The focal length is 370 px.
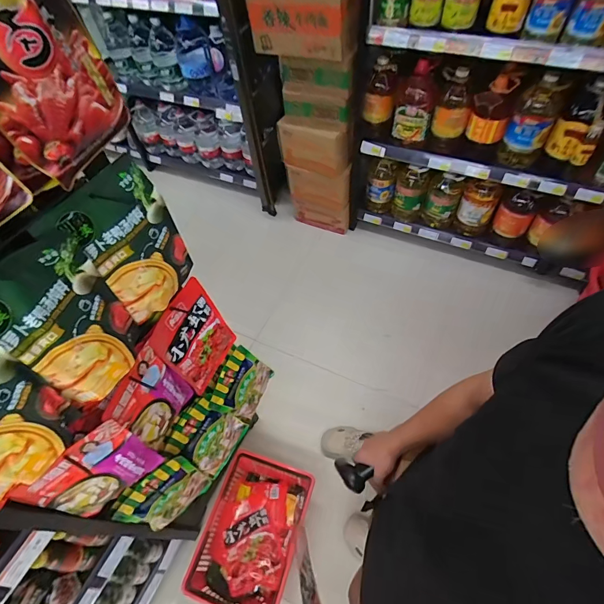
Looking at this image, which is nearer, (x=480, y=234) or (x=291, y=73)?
(x=291, y=73)

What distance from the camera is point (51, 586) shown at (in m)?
0.785

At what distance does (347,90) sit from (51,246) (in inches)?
52.29

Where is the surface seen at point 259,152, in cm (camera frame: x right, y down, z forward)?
(-21.7, -76.5, 187.3)

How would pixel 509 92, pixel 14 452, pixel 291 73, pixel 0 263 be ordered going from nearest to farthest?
pixel 0 263 < pixel 14 452 < pixel 509 92 < pixel 291 73

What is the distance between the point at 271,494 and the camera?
49.18 inches

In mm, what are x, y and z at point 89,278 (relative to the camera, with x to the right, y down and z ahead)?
(-318, -36, 548)

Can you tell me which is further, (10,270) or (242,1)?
(242,1)

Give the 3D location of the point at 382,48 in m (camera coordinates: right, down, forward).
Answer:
(0.284, -0.894, 1.291)

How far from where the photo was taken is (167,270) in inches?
25.77

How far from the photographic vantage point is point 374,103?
1.511 metres

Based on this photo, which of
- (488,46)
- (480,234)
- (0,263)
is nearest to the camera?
(0,263)

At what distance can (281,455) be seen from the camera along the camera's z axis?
1.372 m

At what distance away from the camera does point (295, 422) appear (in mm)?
1526

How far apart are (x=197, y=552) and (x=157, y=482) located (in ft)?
1.399

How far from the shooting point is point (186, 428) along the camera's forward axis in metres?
0.915

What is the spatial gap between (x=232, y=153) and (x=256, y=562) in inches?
77.33

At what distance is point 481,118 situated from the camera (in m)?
1.308

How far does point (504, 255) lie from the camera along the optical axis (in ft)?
5.394

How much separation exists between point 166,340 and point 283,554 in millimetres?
806

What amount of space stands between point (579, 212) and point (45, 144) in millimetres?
1546

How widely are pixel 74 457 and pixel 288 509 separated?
80.8 centimetres

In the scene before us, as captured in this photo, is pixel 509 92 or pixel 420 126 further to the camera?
pixel 420 126
